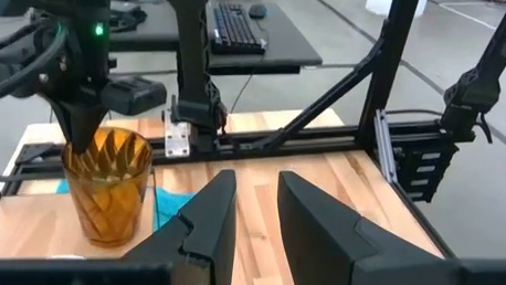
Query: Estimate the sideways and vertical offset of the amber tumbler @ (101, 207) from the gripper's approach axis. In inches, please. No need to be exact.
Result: 5 left, then 6 down
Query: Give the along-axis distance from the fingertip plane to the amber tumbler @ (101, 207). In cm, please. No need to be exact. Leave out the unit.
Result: 22
